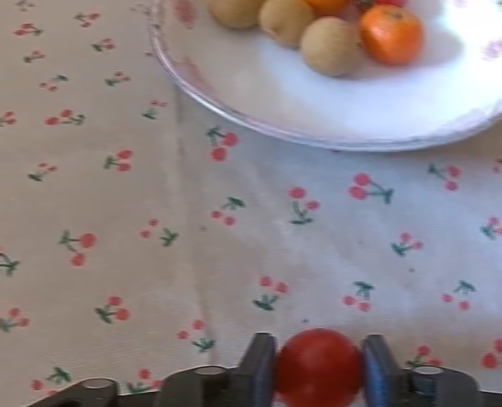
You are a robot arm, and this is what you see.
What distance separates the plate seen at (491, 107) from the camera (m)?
0.201 metres.
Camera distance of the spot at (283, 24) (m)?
0.240 metres.
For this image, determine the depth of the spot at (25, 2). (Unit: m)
0.298 metres.
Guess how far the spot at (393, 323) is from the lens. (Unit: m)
0.187 metres.
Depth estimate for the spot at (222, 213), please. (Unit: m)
0.213 metres.
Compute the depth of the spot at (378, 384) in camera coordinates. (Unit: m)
0.109 metres.
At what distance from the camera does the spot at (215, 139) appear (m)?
0.232 metres.
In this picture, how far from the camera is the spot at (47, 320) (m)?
0.185 metres.
